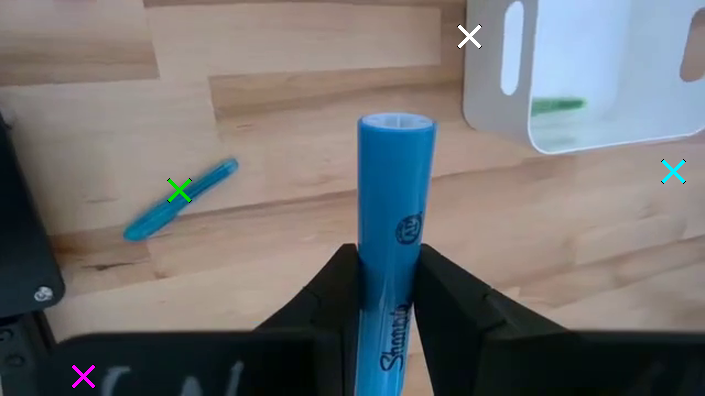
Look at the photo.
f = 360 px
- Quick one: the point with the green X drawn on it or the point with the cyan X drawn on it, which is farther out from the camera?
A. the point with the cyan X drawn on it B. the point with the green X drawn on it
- A
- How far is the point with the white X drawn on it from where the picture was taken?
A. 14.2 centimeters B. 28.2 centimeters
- B
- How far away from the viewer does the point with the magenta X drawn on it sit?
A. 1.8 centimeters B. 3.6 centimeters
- B
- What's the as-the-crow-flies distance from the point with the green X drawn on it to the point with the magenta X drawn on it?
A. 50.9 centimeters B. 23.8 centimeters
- B
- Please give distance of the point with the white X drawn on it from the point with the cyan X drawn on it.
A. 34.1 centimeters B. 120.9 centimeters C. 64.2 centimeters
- A
